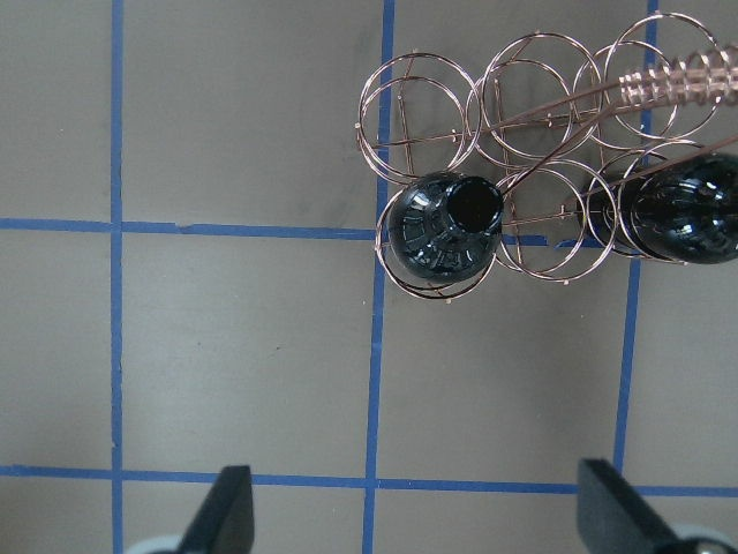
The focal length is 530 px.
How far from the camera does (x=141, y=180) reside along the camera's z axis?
0.49 meters

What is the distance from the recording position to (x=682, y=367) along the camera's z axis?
0.50 meters

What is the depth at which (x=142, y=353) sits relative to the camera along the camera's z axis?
0.50 metres

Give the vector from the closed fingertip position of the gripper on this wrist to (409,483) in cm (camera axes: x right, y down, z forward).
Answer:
(2.2, 14.2, 35.4)

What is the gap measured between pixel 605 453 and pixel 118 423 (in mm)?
468

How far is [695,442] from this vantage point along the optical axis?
511 millimetres

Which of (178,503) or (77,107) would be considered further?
(178,503)

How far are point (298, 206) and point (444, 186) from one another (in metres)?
0.20

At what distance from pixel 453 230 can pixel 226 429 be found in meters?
0.36

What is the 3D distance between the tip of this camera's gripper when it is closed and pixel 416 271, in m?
0.19

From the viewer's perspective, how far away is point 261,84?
1.570 feet

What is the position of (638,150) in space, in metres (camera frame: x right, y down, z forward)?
(0.221, -0.104, 0.448)

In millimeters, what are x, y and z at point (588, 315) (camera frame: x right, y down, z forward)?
(199, 39, 499)

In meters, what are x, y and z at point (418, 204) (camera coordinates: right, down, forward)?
(0.025, -0.040, 0.313)

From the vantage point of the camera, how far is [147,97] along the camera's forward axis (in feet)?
1.57

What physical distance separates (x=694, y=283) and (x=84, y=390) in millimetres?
583

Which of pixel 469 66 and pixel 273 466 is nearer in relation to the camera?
pixel 469 66

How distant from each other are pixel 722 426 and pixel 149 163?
594 millimetres

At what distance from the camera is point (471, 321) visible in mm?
499

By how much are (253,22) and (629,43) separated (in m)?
0.33

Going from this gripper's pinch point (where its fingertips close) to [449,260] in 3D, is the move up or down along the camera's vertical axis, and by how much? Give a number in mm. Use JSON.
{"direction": "up", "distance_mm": 68}

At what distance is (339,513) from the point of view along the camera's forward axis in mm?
515

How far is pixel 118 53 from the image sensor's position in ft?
1.56

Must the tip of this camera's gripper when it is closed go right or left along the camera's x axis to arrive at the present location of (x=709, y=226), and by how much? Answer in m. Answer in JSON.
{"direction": "right", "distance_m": 0.190}
